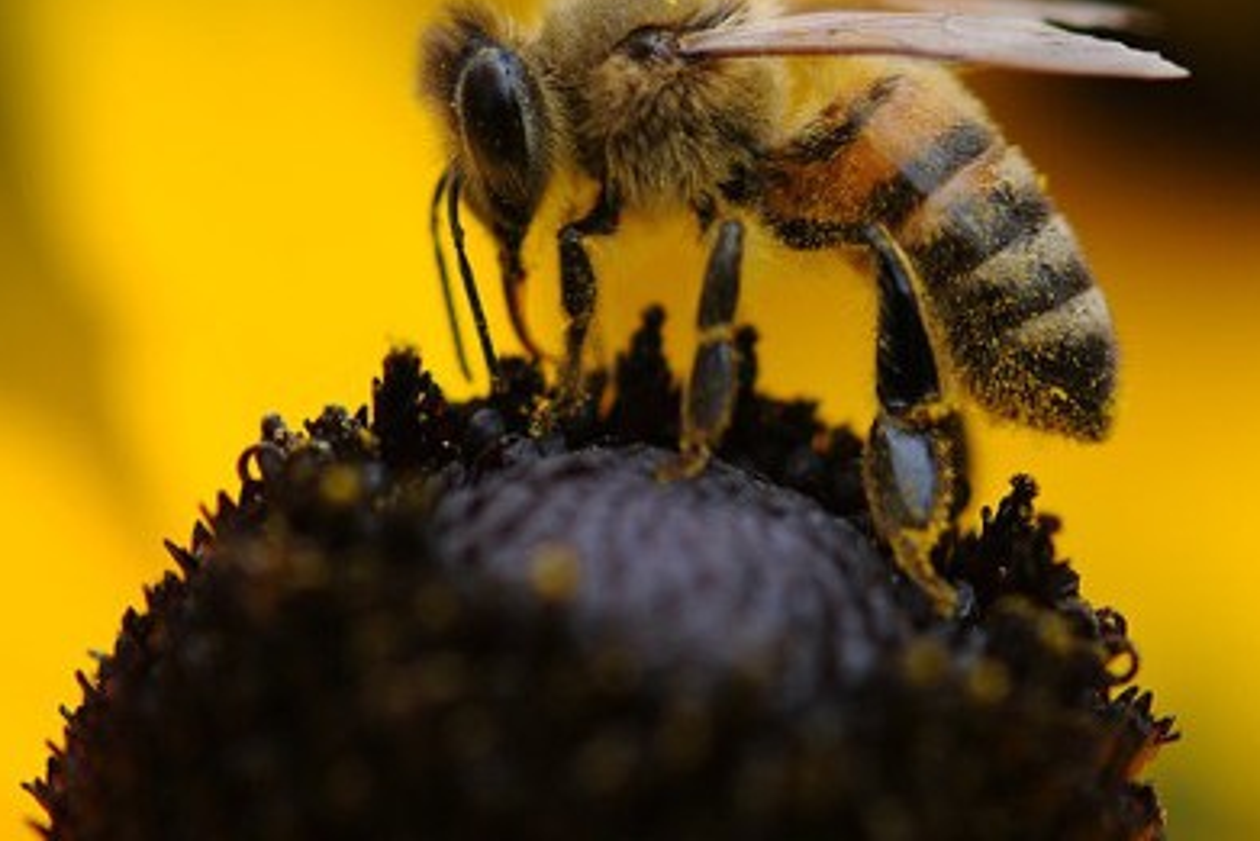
Checking: how far is the bee at <800, 178> from my camera right now?
[A] 19.1 cm [B] 8.9 cm
=> [B] 8.9 cm
